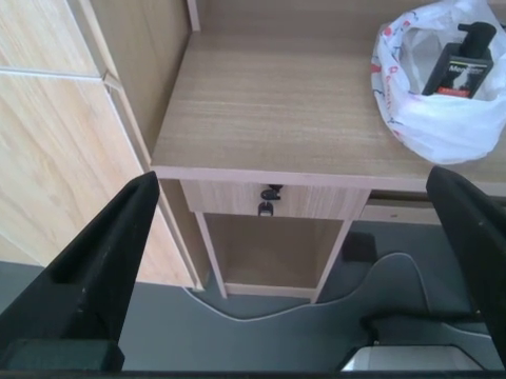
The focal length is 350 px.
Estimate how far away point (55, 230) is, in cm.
78.6
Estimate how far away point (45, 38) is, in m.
0.369
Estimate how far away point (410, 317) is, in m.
1.042
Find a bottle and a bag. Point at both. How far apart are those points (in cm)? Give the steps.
Bottle: at (464, 66), depth ≈ 46.0 cm
Bag: at (447, 126), depth ≈ 42.8 cm
Difference in the image plane ≈ 9.6 cm
Depth difference = 46.0 − 42.8 = 3.2 cm
Distance = √(difference in the image plane² + depth difference²) = √(9.6² + 3.2²) = 10.1 cm
